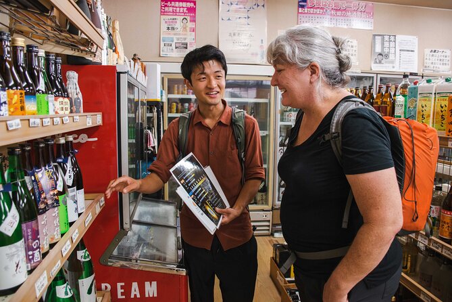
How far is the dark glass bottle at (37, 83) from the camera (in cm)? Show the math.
Opposite edges: (29, 44), (44, 115)
Actual size ~ 24.9 cm
Size in the image = sqrt((44 - 29)**2 + (115 - 44)**2) = 73 px
Focal length ~ 320 px
Depth = focal length * actual size / size in the image = 320 * 24.9 / 73 = 109.2 cm
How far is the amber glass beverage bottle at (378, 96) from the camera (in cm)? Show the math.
Opposite edges: (380, 84), (376, 110)
Actual size ~ 20.2 cm
Size in the image = sqrt((380 - 376)**2 + (110 - 84)**2) = 26 px
Depth = focal length * actual size / size in the image = 320 * 20.2 / 26 = 248.6 cm
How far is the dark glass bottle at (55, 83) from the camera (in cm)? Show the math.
Opposite edges: (48, 53), (61, 113)
Actual size ~ 25.4 cm
Size in the image = sqrt((61 - 48)**2 + (113 - 53)**2) = 61 px
Depth = focal length * actual size / size in the image = 320 * 25.4 / 61 = 133.2 cm
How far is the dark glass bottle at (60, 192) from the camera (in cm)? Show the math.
Opposite edges: (49, 137), (67, 230)
Actual size ~ 36.4 cm
Size in the image = sqrt((67 - 49)**2 + (230 - 137)**2) = 95 px
Depth = focal length * actual size / size in the image = 320 * 36.4 / 95 = 122.6 cm
